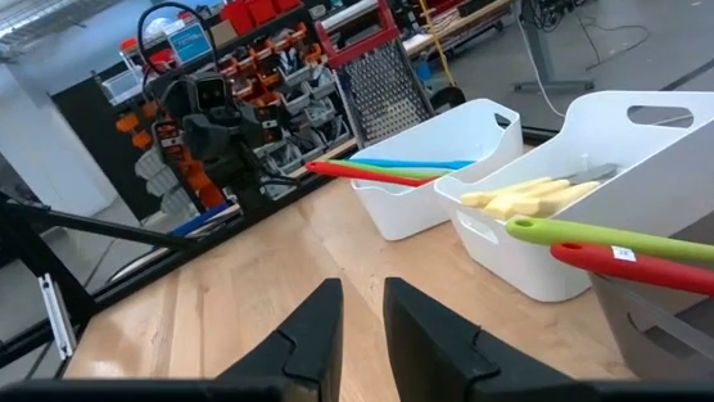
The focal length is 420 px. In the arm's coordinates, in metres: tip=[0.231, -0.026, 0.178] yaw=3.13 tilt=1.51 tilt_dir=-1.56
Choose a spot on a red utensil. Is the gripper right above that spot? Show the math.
Red utensil: pixel (617, 261)
Going straight down, the gripper lands: below the image
Error right in the image ≈ 0.107 m
Error up in the image ≈ 0.092 m
Image right, in the arm's axes = (cos(yaw), sin(yaw)) = (cos(3.13), sin(3.13)) = (-1.000, 0.012)
Image up, in the arm's axes = (-sin(yaw), cos(yaw)) = (-0.012, -1.000)
Move = error right × image right + error up × image up = 0.107 × (-1.000, 0.012) + 0.092 × (-0.012, -1.000) = (-0.108, -0.091) m
Goal = tip + move = (0.231, -0.026) + (-0.108, -0.091) = (0.123, -0.117) m
Distance to move = √((-0.108)² + (-0.091)²) = 0.141 m
Lined up (within 0.02 m)? 0.141 ≥ 0.02, so no
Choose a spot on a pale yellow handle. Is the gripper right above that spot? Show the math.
Pale yellow handle: pixel (477, 199)
Going straight down, the gripper lands: below the image
Error right in the image ≈ 0.073 m
Error up in the image ≈ 0.198 m
Image right, in the arm's axes = (cos(yaw), sin(yaw)) = (cos(3.13), sin(3.13)) = (-1.000, 0.012)
Image up, in the arm's axes = (-sin(yaw), cos(yaw)) = (-0.012, -1.000)
Move = error right × image right + error up × image up = 0.073 × (-1.000, 0.012) + 0.198 × (-0.012, -1.000) = (-0.075, -0.197) m
Goal = tip + move = (0.231, -0.026) + (-0.075, -0.197) = (0.156, -0.223) m
Distance to move = √((-0.075)² + (-0.197)²) = 0.211 m
Lined up (within 0.02 m)? 0.211 ≥ 0.02, so no
